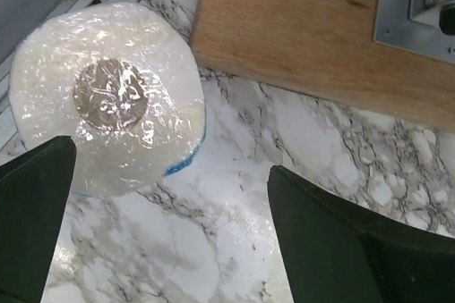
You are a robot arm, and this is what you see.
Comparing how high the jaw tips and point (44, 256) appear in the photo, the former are higher.
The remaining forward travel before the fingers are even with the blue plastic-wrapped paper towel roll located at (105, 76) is 0.06 meters.
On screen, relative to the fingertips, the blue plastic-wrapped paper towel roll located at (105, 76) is higher.
